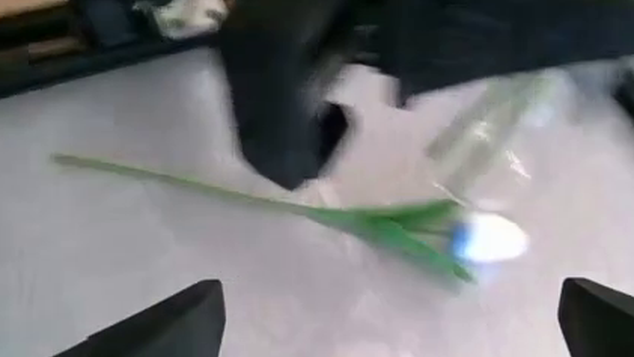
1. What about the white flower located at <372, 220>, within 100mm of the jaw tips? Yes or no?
No.
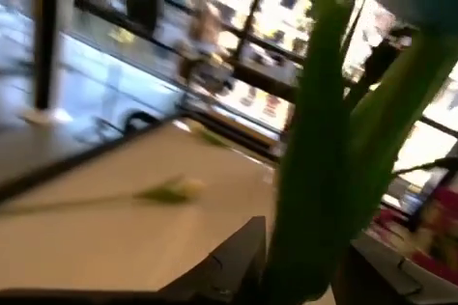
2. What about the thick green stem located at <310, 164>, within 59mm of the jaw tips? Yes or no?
Yes.
